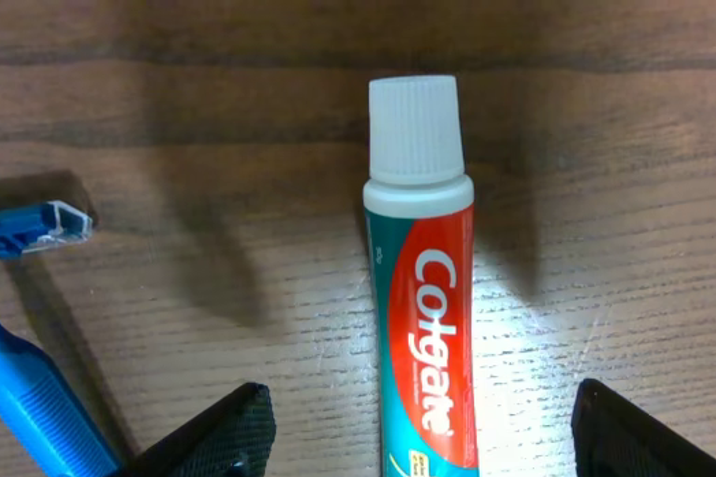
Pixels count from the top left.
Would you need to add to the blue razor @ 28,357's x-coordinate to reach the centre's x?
yes
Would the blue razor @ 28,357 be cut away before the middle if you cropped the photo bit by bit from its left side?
yes
